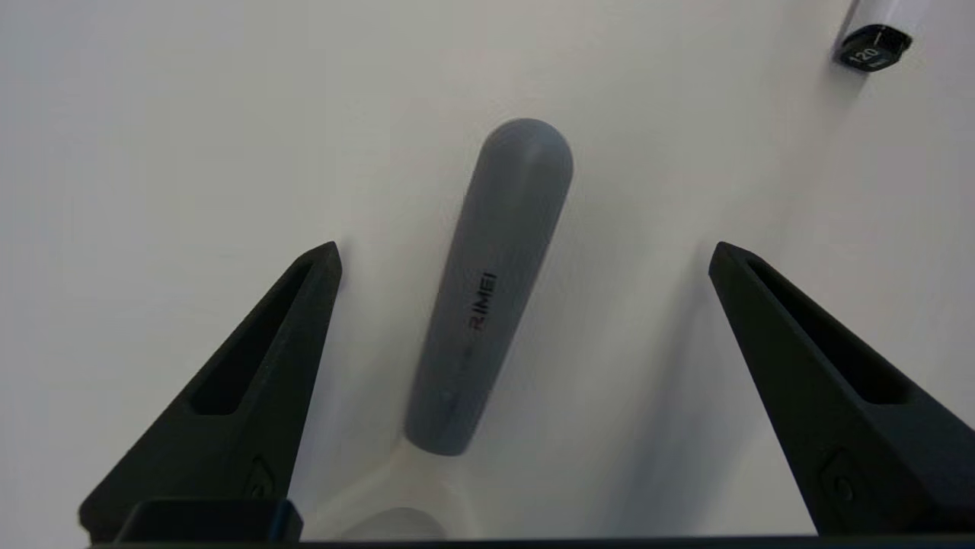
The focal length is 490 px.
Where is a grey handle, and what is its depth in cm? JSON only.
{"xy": [522, 172], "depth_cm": 11.1}
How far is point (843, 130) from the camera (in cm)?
13.9
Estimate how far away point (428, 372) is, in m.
0.120
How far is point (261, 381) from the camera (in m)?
0.077
